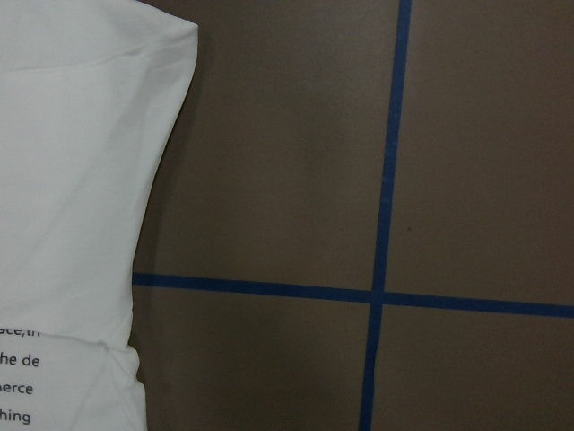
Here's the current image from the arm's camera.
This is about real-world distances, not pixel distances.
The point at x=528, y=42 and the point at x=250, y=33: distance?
Approx. 0.225 m.
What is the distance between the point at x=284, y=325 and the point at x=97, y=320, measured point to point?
Approx. 0.144 m.
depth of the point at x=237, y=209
Approx. 0.329 m.
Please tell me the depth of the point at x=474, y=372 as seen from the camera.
Approx. 0.333 m.
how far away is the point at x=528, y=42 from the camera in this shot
Approx. 0.335 m.
